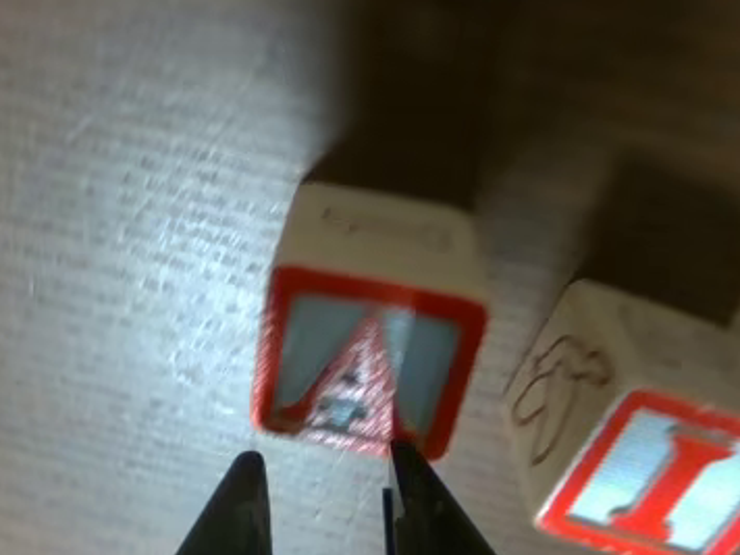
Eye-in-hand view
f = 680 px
To drag the cube @ 373,323 away from the block @ 664,454, should I pull it rightward in the picture?

No

From the camera's viewpoint, on which side of the block @ 664,454 is the cube @ 373,323 located: left or right?

Left

Treating the image as a 2D array with row 0 at the bottom, is the cube @ 373,323 in a lower-numbered row than the block @ 664,454?

No

Picture a shutter sliding down over the image from the top. Which gets covered first: the block @ 664,454 or the cube @ 373,323?

The cube

